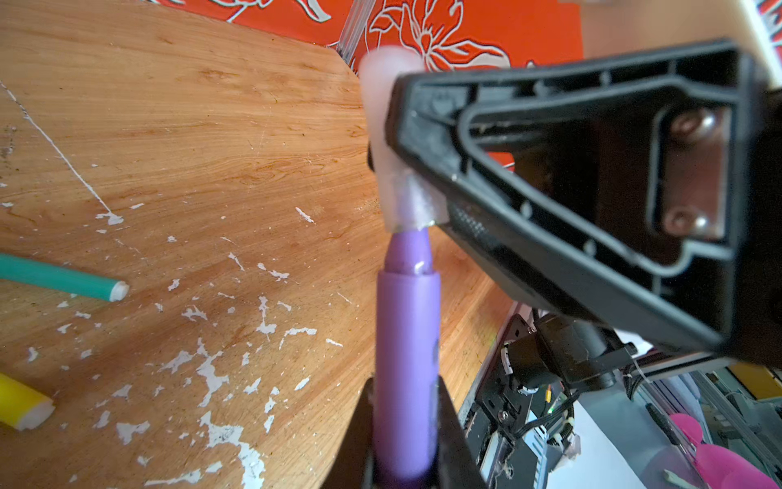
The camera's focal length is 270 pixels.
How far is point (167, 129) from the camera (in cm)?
31.7
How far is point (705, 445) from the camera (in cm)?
56.2
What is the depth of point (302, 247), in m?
0.33
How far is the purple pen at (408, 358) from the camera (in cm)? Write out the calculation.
True size ≈ 1.4 cm
Endpoints: (376, 357), (438, 359)
Size in the image = √((438 - 376)² + (359 - 357)²) = 62 px
Distance = focal length · true size / size in the image = 270 · 1.4 / 62 = 6.1 cm
